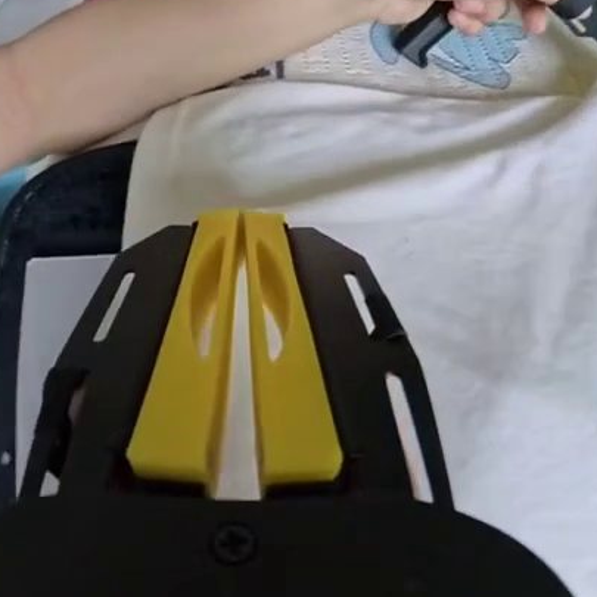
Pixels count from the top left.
shallower of the spot at pixel (100, 235) and the spot at pixel (487, 440)	spot at pixel (487, 440)
distance from camera to the spot at pixel (58, 43) (cm)	22
the spot at pixel (451, 65) z-depth (cm)	31
